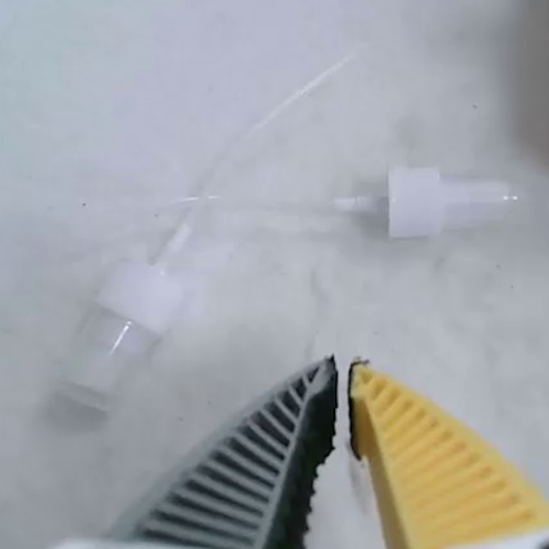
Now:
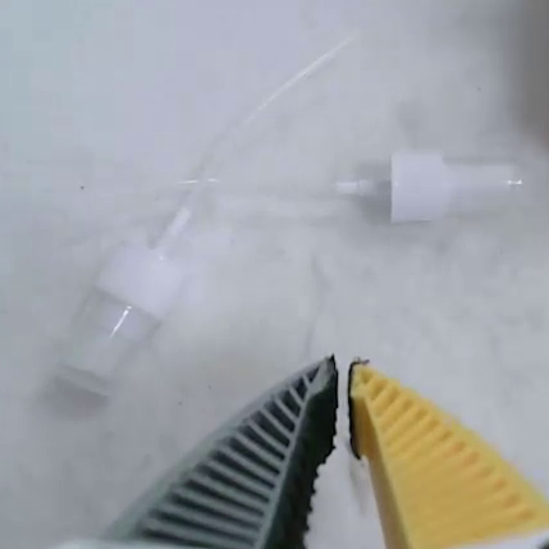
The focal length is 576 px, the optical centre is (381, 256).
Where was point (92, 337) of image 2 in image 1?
[93, 352]
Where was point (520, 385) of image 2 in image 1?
[517, 400]
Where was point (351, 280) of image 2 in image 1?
[349, 295]
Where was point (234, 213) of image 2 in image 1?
[234, 228]
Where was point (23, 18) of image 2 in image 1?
[27, 37]
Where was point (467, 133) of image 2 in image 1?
[464, 150]
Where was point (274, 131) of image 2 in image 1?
[274, 147]
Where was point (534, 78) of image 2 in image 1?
[530, 95]
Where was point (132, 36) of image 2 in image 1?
[134, 55]
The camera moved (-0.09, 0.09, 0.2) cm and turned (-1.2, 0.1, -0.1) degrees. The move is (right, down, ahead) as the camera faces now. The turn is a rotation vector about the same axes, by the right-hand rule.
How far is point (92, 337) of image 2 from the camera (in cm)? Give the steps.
Match in image 1: (93, 352)
Lens distortion: small
Without the rotation = (93, 352) rotated by (1.2, -0.1, 0.1) degrees = (93, 339)
Parallax in y = 339 - 337 = 2 px, too small to triangulate
Depth ≈ 18.4 cm
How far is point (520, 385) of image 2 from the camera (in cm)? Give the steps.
Match in image 1: (517, 400)
Lens distortion: small
Without the rotation = (517, 400) rotated by (1.2, -0.1, 0.1) degrees = (515, 387)
Parallax in x = 515 - 520 = -5 px, too small to triangulate
Depth ≈ 17.6 cm
